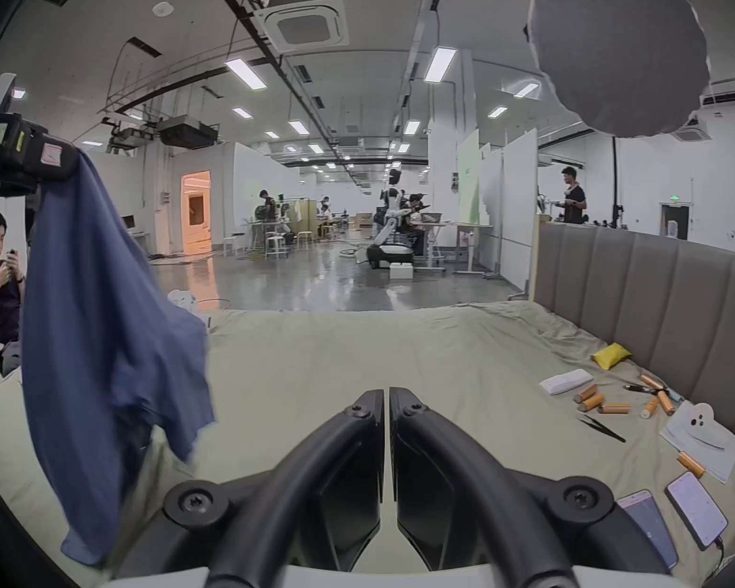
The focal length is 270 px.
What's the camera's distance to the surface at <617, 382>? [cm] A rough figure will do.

Roughly 43 centimetres.

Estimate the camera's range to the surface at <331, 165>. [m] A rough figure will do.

Roughly 6.97 metres.

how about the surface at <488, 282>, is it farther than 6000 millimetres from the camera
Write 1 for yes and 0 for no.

0

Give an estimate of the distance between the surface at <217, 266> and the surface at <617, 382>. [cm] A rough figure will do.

Roughly 559 centimetres.

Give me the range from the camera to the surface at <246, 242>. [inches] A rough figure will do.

Roughly 245 inches.

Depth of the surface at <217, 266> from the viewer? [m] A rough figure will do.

Roughly 4.71 metres.

